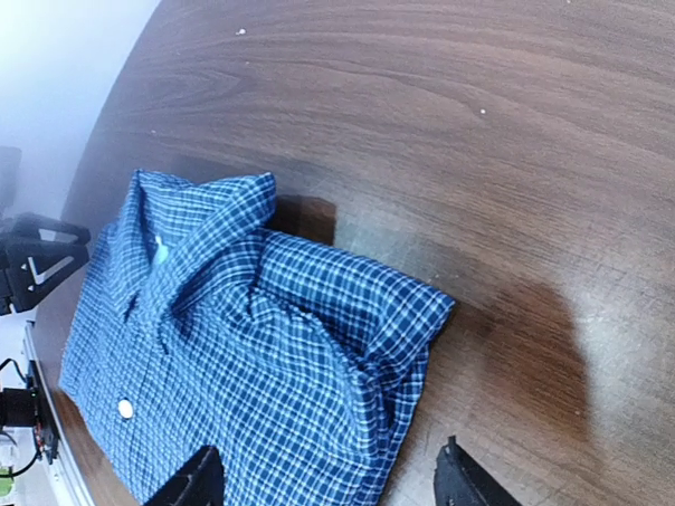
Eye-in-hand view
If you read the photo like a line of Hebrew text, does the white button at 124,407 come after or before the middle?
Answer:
after
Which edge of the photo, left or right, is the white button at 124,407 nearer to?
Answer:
left
